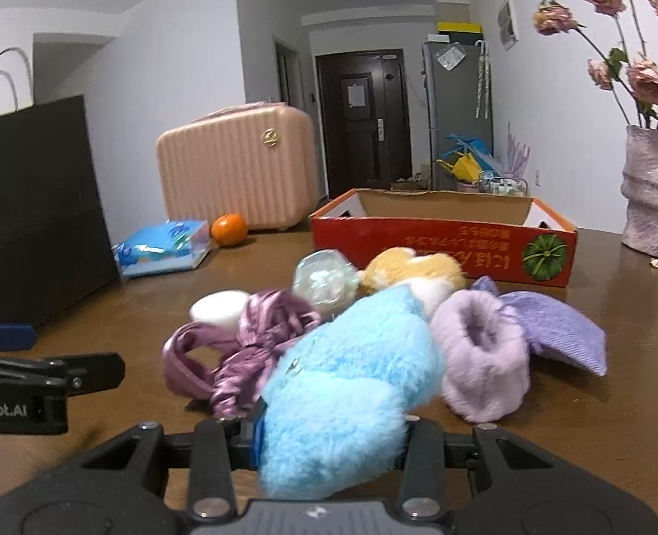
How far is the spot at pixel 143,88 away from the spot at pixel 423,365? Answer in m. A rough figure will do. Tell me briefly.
It's about 3.7 m.
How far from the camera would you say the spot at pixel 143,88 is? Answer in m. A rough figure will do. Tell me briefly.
The spot at pixel 143,88 sits about 2.8 m away.
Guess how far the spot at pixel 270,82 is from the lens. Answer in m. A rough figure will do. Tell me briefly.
Roughly 3.2 m.
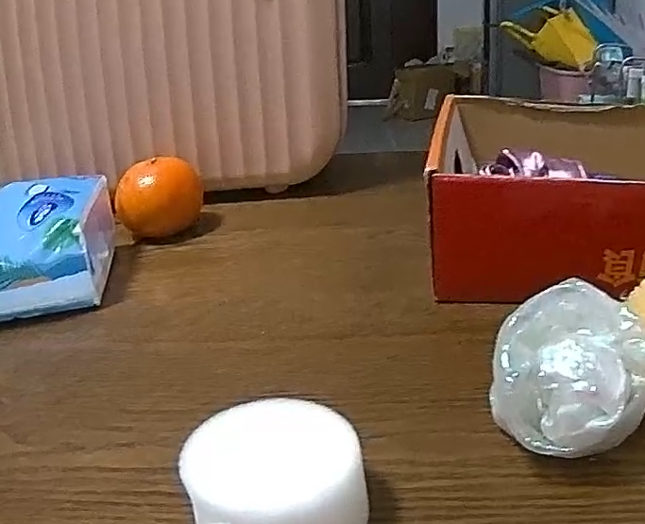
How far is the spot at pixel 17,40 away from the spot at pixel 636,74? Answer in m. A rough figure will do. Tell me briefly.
It's about 1.8 m.
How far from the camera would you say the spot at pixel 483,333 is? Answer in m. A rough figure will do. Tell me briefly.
The spot at pixel 483,333 sits about 0.3 m away.
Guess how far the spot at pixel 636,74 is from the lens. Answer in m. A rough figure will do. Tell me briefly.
Roughly 1.9 m.
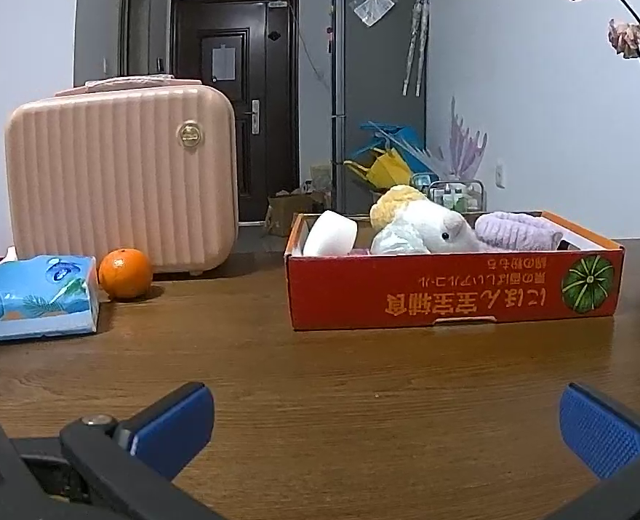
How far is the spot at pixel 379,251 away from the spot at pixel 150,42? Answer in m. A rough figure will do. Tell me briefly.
It's about 4.2 m.
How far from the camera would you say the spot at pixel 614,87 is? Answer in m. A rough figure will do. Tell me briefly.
The spot at pixel 614,87 sits about 1.2 m away.
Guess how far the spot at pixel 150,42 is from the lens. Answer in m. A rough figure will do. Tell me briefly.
Roughly 4.0 m.
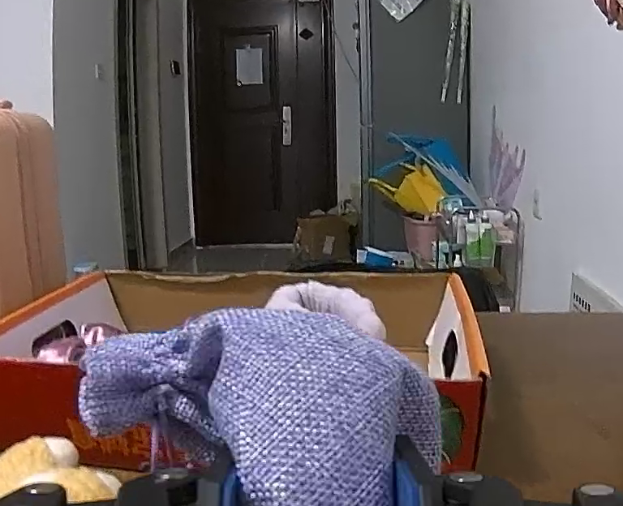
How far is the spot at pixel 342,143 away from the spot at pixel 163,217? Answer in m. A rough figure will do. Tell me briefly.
It's about 1.6 m.
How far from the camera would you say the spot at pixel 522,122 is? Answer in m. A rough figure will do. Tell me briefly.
The spot at pixel 522,122 sits about 2.0 m away.
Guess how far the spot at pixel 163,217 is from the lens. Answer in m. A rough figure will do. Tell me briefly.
Roughly 4.2 m.
